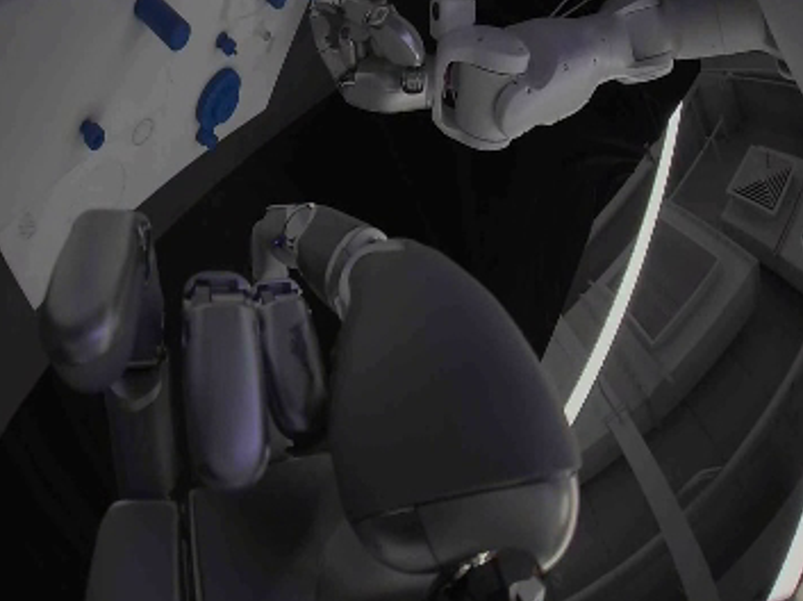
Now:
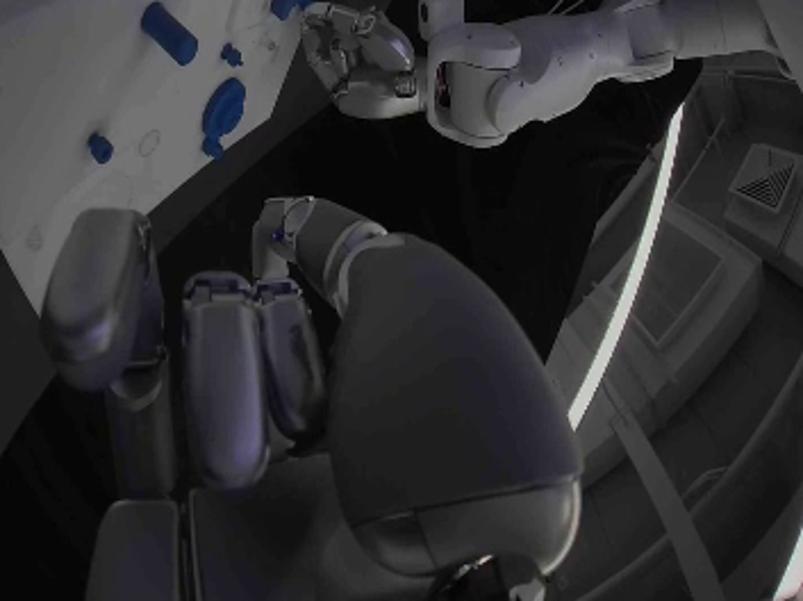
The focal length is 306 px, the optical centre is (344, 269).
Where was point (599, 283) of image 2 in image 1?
[595, 281]
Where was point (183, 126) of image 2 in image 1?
[177, 114]
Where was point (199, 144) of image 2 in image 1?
[193, 134]
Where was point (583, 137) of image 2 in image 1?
[581, 135]
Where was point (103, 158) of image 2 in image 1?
[95, 144]
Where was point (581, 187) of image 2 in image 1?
[578, 185]
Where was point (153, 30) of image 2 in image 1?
[146, 16]
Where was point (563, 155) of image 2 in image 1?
[560, 152]
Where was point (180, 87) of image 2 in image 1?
[174, 75]
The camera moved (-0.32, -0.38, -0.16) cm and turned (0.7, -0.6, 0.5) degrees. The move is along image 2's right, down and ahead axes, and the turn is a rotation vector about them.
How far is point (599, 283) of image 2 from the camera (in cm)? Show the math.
In image 1: (595, 281)
Lens distortion: too large to triangulate
Depth ~ 224.8 cm
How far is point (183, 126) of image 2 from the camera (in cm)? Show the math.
In image 1: (177, 114)
Lens distortion: too large to triangulate
Depth ~ 26.3 cm
